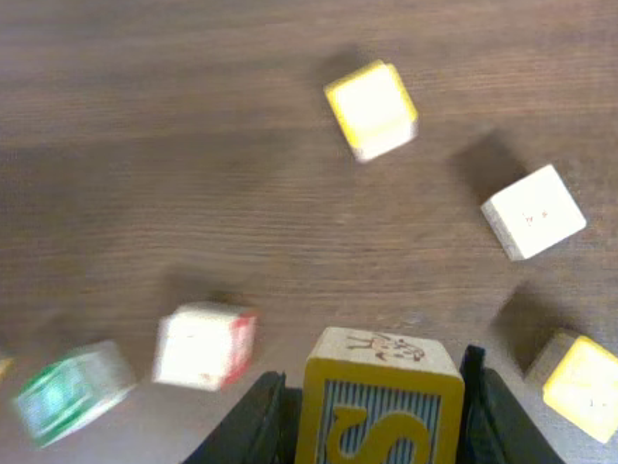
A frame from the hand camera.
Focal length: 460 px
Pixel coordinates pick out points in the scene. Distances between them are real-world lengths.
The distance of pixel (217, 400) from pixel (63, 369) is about 7.4 cm.
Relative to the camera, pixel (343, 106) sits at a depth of 20.7 cm.
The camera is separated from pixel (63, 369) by 23.0 cm.
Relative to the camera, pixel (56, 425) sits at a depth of 22.6 cm.
